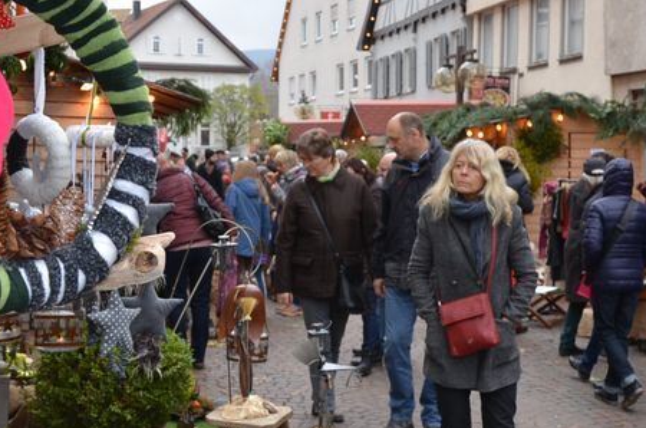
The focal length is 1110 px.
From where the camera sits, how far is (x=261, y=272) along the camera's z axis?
36.5 feet

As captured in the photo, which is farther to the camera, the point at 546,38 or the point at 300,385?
the point at 546,38

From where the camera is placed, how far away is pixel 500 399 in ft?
16.5

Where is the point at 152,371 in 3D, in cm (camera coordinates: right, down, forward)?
(-82, 76, 536)

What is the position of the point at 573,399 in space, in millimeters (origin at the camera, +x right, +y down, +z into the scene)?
(1896, 1408, 8412)

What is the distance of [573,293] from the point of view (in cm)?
973

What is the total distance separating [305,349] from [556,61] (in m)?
14.9

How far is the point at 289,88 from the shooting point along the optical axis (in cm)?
4380

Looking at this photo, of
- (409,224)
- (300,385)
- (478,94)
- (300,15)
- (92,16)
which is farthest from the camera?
(300,15)

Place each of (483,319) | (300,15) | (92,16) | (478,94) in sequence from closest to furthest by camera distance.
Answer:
1. (92,16)
2. (483,319)
3. (478,94)
4. (300,15)

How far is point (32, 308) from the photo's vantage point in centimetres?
282

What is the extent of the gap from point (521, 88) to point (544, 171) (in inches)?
196

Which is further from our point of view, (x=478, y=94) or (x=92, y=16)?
(x=478, y=94)

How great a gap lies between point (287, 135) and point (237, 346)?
95.5 ft

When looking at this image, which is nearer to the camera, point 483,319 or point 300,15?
point 483,319

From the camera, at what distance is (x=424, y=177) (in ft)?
23.7

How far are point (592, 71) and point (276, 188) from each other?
6087 millimetres

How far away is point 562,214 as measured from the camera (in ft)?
39.3

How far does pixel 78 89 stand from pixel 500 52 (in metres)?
11.2

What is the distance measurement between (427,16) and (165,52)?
41.4 metres

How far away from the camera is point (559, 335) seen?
38.1ft

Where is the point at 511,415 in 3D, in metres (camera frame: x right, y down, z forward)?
(0.87, 0.93, 5.10)

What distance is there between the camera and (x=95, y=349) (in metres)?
5.20
